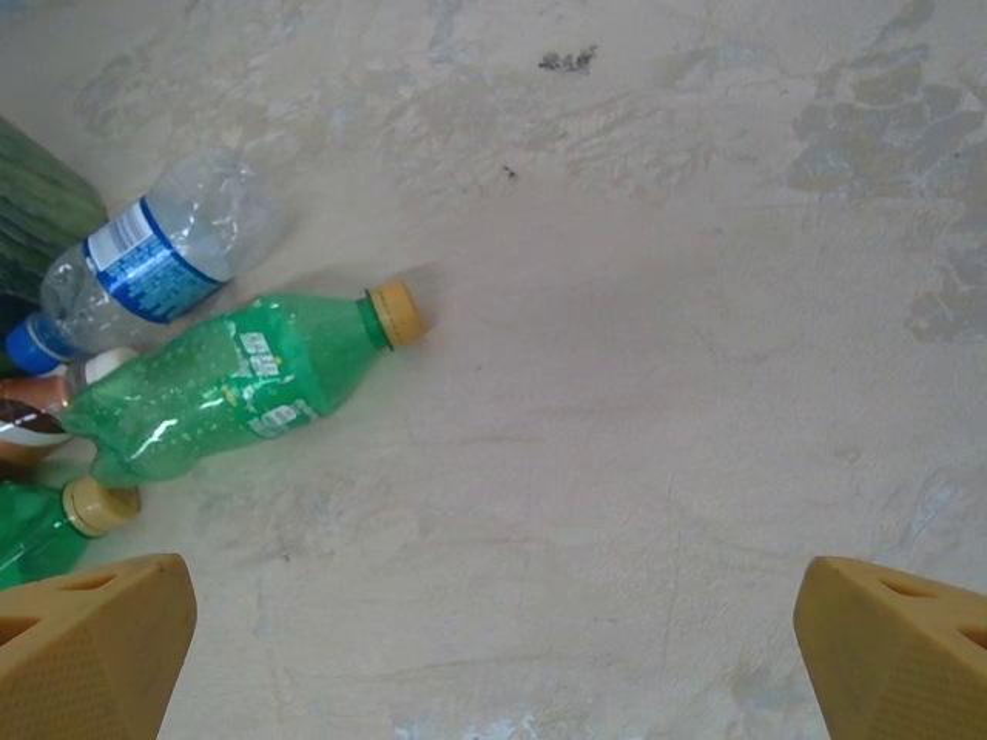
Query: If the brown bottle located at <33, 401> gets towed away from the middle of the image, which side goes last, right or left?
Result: right
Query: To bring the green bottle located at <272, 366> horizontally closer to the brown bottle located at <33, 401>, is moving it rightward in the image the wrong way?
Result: yes
